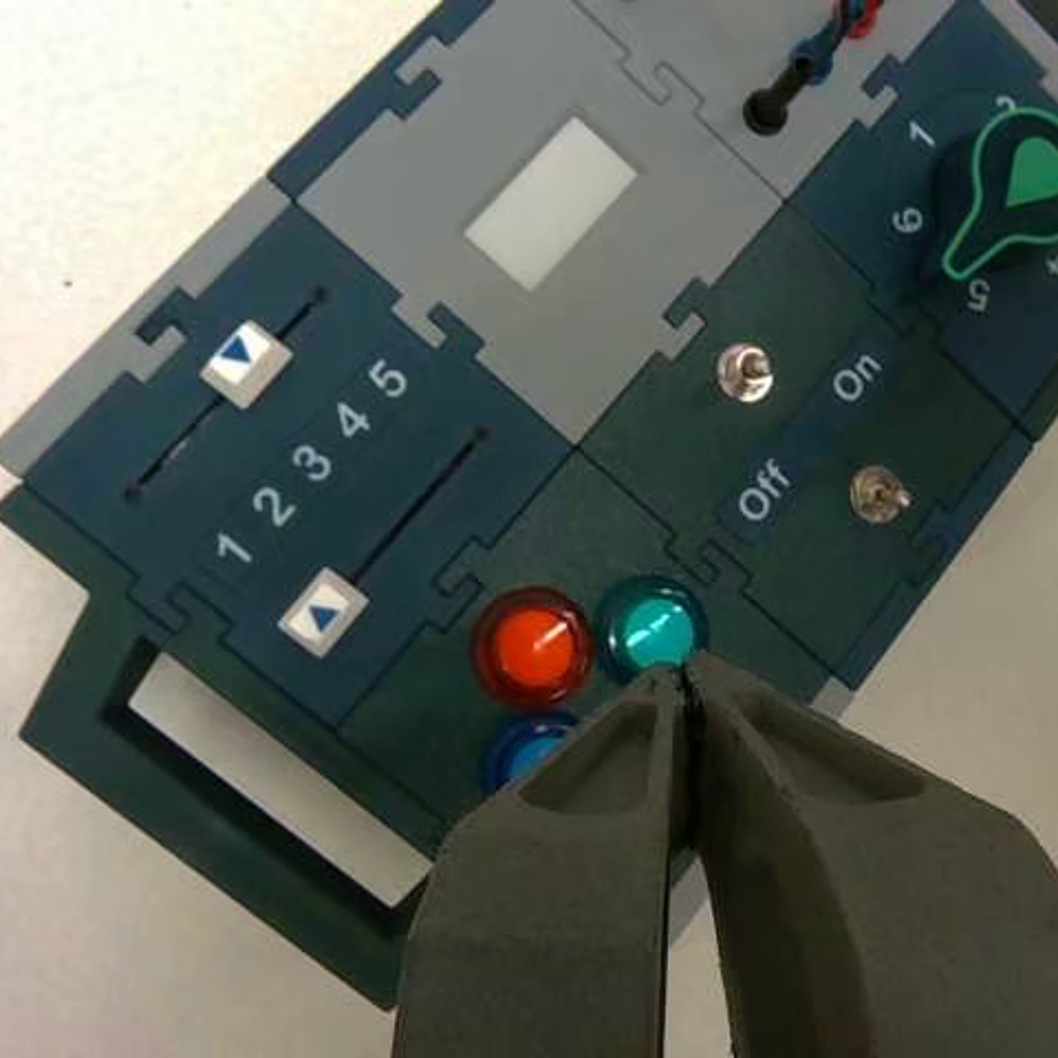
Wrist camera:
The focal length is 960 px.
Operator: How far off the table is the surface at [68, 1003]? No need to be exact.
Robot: About 0 mm.
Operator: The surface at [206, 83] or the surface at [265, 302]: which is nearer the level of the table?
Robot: The surface at [206, 83].
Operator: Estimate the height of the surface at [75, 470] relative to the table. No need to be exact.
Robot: About 88 mm.
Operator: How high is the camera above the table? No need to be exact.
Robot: About 345 mm.
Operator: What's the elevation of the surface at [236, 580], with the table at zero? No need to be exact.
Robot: About 88 mm.
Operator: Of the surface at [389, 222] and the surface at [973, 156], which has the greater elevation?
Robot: The surface at [973, 156].
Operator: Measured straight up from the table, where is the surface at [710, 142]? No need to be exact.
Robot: About 86 mm.
